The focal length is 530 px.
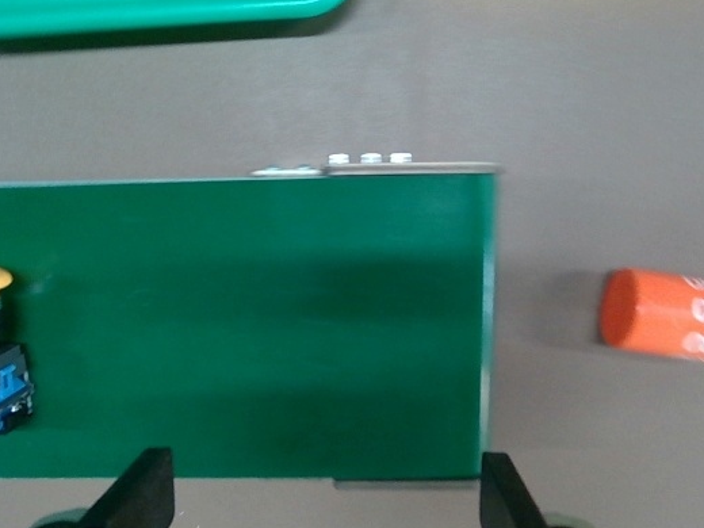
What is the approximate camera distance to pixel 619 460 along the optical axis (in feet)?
1.060

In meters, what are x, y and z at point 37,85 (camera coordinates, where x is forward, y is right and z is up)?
(0.306, -0.181, 0.102)

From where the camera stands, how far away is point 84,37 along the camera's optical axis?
0.300 m

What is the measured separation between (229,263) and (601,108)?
0.219 meters

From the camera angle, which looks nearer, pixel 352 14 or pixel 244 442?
pixel 244 442

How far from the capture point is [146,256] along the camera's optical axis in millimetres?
246

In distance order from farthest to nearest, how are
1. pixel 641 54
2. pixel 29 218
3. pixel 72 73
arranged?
1. pixel 72 73
2. pixel 641 54
3. pixel 29 218

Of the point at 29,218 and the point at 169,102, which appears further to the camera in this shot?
the point at 169,102

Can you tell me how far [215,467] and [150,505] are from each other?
0.133 metres

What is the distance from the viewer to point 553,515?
33.1 cm

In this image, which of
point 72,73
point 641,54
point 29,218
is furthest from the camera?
point 72,73

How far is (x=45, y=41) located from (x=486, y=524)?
1.085 ft

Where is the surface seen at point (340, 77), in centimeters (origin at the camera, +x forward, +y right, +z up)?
(29.5, -0.6, 10.4)

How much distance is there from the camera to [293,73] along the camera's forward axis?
0.297m

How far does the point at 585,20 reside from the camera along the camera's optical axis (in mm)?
282

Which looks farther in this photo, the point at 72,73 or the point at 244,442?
the point at 72,73

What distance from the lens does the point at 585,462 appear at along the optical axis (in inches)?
12.79

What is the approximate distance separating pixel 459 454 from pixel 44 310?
8.42 inches

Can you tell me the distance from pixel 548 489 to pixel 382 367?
0.167 m

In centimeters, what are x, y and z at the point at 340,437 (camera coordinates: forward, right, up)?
(25.7, -0.6, -8.6)

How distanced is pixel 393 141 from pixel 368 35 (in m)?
0.059

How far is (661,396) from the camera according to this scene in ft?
1.034

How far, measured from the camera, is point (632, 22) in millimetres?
280
